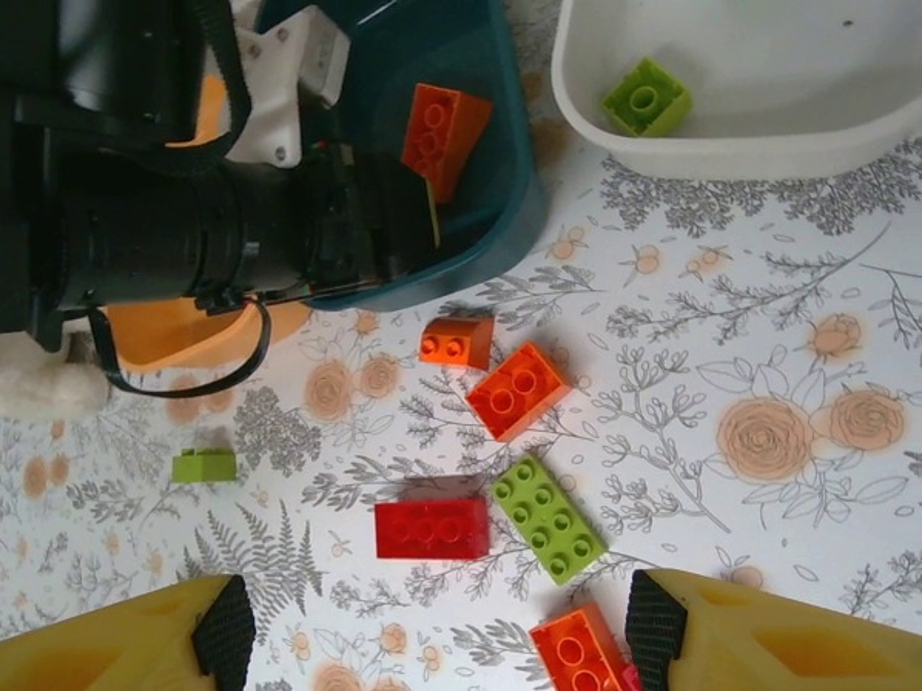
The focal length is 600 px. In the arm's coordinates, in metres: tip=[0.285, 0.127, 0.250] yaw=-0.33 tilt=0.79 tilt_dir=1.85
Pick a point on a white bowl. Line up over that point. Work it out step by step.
White bowl: pixel (737, 151)
Where the gripper would land: (676, 515)
Offset right in the picture ≈ 0.047 m
Offset up in the picture ≈ 0.147 m
Picture right, in the arm's axes = (cos(yaw), sin(yaw)) = (cos(-0.33), sin(-0.33)) = (0.946, -0.324)
Picture up, in the arm's axes = (-sin(yaw), cos(yaw)) = (0.324, 0.946)
Move = offset right × picture right + offset up × picture up = 0.047 × (0.946, -0.324) + 0.147 × (0.324, 0.946) = (0.092, 0.124) m
New position = tip + move = (0.285, 0.127) + (0.092, 0.124) = (0.377, 0.251) m
Distance to move = √(0.092² + 0.124²) = 0.154 m
Lined up before the move (within 0.02 m)? 0.154 ≥ 0.02, so no
